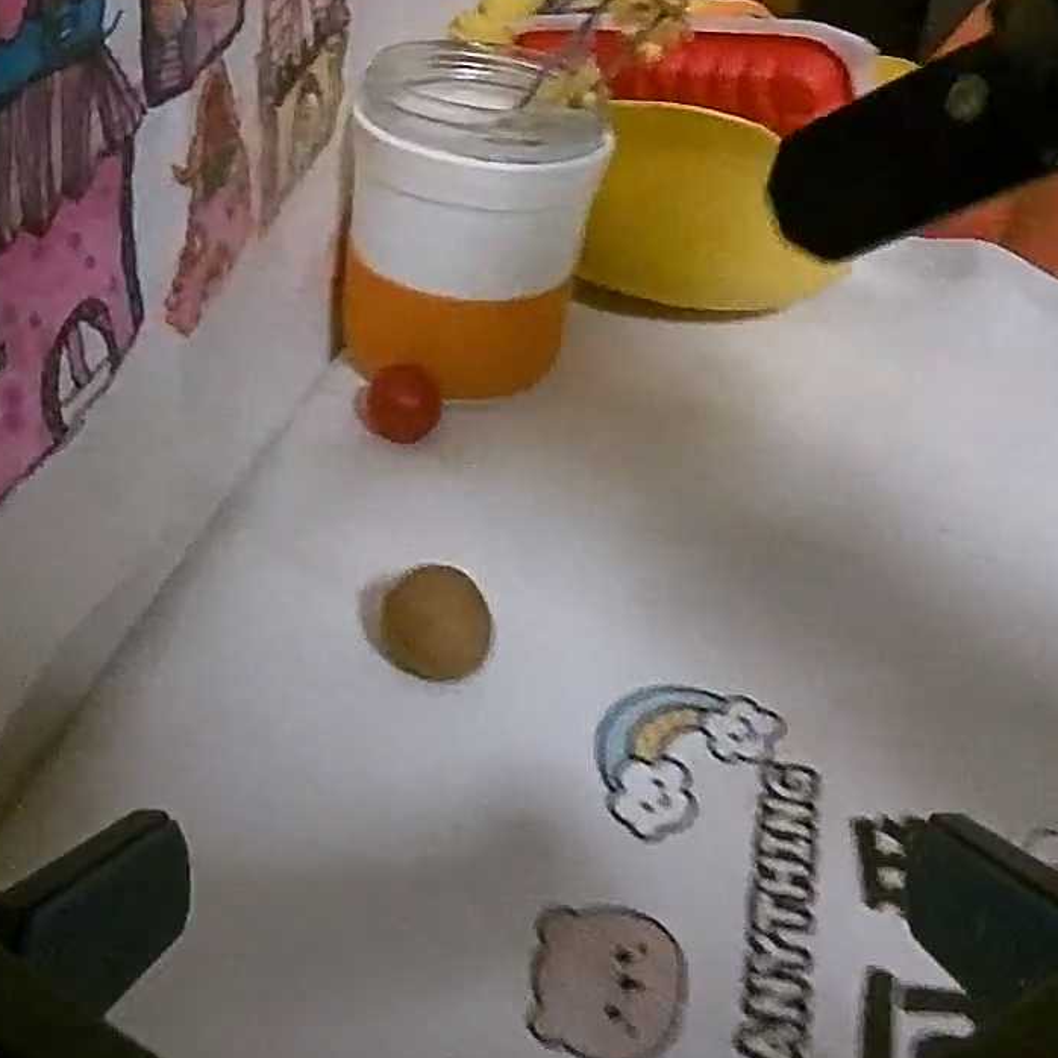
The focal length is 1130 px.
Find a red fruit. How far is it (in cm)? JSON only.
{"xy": [397, 405], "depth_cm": 35.5}
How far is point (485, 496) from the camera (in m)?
0.35
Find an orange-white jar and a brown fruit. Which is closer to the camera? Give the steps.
Orange-white jar: pixel (473, 193), depth: about 32.8 cm
Brown fruit: pixel (431, 623), depth: about 27.3 cm
Comparison: 27.3 < 32.8
Closer: brown fruit
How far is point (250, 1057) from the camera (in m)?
0.19
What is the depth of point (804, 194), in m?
0.14
